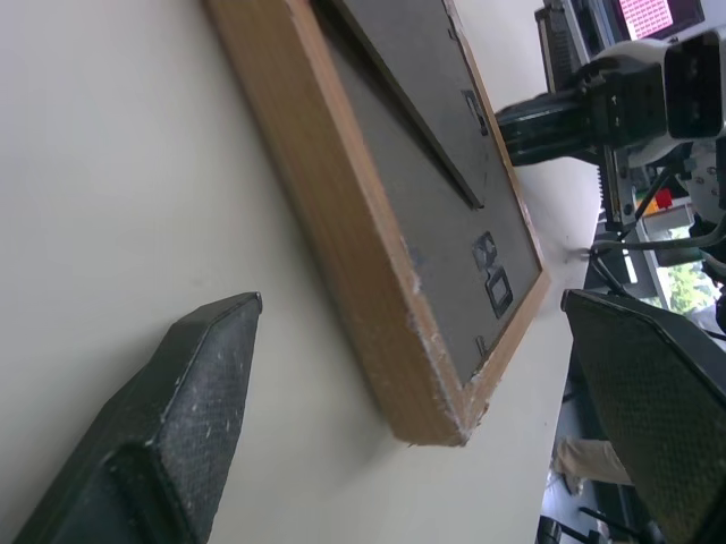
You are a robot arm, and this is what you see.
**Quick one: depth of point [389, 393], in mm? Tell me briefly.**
Looks like 114 mm.

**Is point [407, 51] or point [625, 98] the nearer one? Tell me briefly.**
Point [407, 51] is closer.

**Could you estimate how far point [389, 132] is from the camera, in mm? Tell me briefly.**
Roughly 128 mm from the viewpoint.

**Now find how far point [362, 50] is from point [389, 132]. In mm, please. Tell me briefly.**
It's about 27 mm.

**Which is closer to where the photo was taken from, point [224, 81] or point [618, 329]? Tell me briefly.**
Should be point [618, 329].

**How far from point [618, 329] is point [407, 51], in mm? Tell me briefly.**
That's roughly 113 mm.

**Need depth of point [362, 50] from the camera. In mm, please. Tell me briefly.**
Point [362, 50] sits about 131 mm away.

